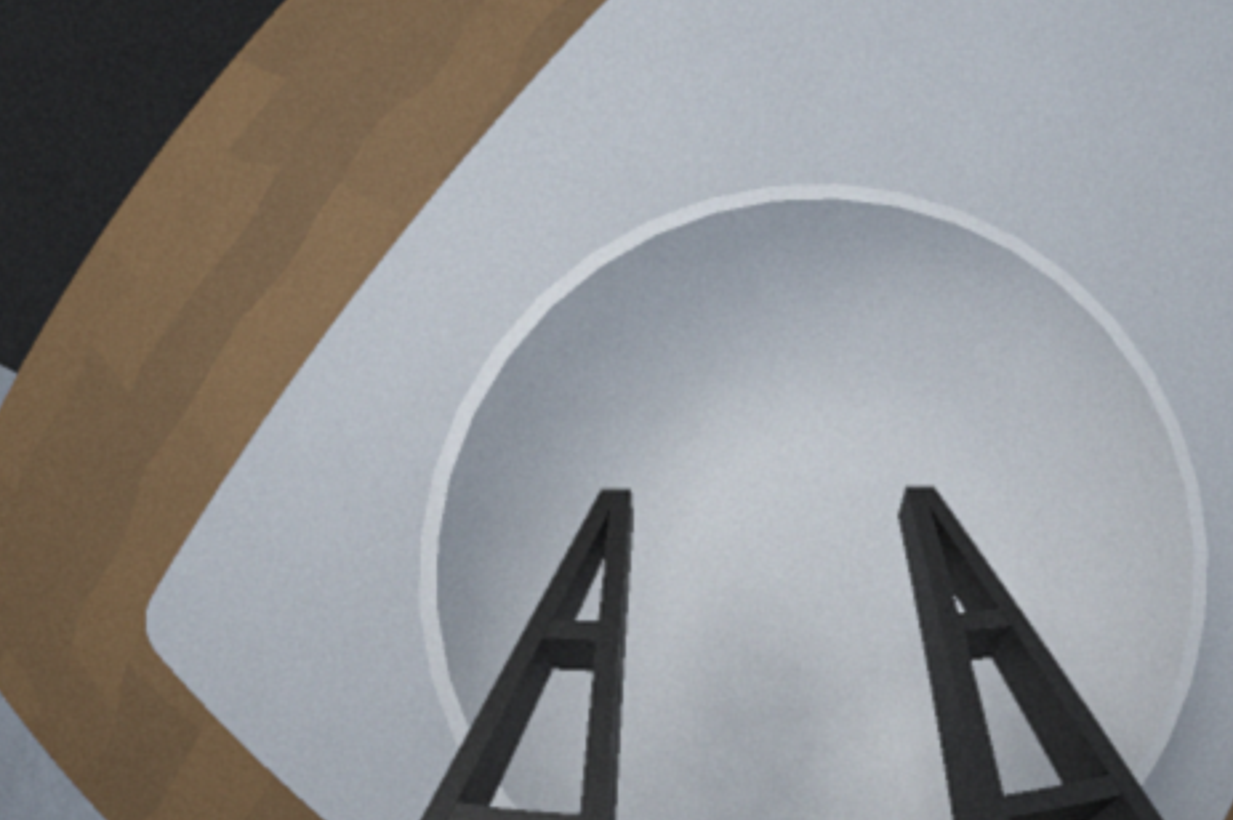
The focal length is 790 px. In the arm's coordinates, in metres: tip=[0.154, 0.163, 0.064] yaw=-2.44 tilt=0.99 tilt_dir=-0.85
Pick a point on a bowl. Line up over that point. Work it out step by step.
Bowl: at (792, 555)
Going straight down, the gripper lands at: (754, 533)
Gap right in the picture: about 0.008 m
Gap up in the picture: about -0.005 m
Picture right, in the arm's axes = (cos(yaw), sin(yaw)) = (cos(-2.44), sin(-2.44)) = (-0.764, -0.645)
Picture up, in the arm's axes = (-sin(yaw), cos(yaw)) = (0.645, -0.764)
Move = gap right * picture right + gap up * picture up = 0.008 * (-0.764, -0.645) + (-0.005) * (0.645, -0.764) = (-0.009, -0.001) m
New position = tip + move = (0.154, 0.163) + (-0.009, -0.001) = (0.145, 0.162) m
Length of the move = sqrt((-0.009)^2 + (-0.001)^2) = 0.009 m
Lined up before the move (within 0.02 m)? 0.009 < 0.02, so yes
